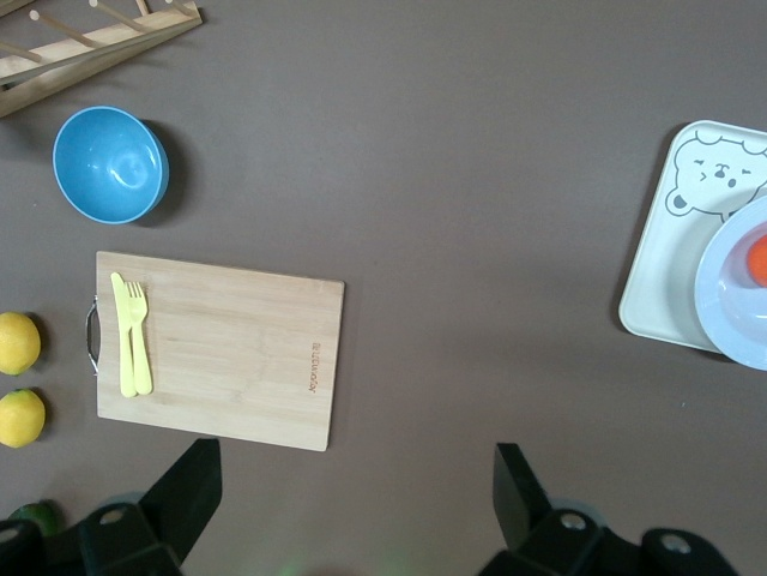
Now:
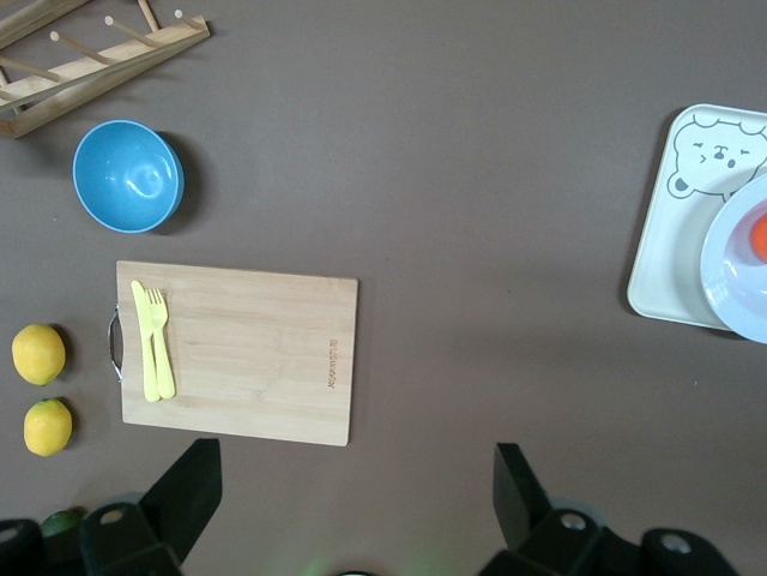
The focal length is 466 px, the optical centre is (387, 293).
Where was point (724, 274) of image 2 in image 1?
[718, 295]
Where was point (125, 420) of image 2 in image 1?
[100, 415]
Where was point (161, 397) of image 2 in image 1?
[137, 393]
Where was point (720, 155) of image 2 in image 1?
[721, 173]
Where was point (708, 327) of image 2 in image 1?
[699, 348]
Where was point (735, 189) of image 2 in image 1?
[734, 209]
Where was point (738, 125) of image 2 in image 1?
[741, 144]
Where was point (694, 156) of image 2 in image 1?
[694, 173]
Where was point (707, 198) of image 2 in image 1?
[705, 217]
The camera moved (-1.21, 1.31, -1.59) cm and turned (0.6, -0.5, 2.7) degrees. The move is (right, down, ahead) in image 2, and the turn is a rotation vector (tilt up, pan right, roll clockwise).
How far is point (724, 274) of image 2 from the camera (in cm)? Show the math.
Match in image 1: (718, 295)
Lens distortion: small
Without the rotation = (718, 295) rotated by (-0.6, 0.5, -2.7) degrees = (724, 284)
Disparity in y = 284 - 274 = 10 px
Pixels from centre = 284 - 293 = -9 px
Depth = (focal length × move down - pixels from centre × move ahead) / disparity = (466 × 1.31 - (-9) × (-1.59)) / 10 = (610.46 - 14.31) / 10 = 596.15 / 10 = 59.6 cm
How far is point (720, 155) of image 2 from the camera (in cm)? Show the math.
Match in image 1: (721, 173)
Lens distortion: small
Without the rotation = (721, 173) rotated by (-0.6, 0.5, -2.7) degrees = (720, 162)
Disparity in y = 162 - 155 = 7 px, too small to triangulate
Depth ≈ 56.6 cm
